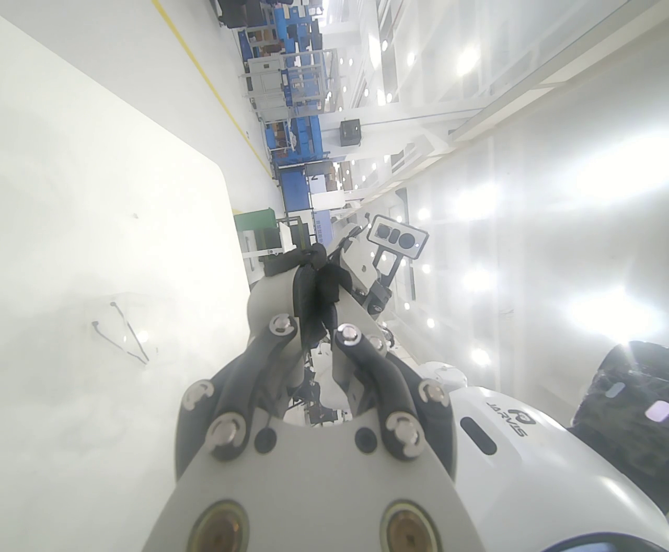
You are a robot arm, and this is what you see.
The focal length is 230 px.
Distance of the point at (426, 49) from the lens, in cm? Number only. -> 415
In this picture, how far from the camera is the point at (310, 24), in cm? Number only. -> 418
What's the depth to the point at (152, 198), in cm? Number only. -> 40
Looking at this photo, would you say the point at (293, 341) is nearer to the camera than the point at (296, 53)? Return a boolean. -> true
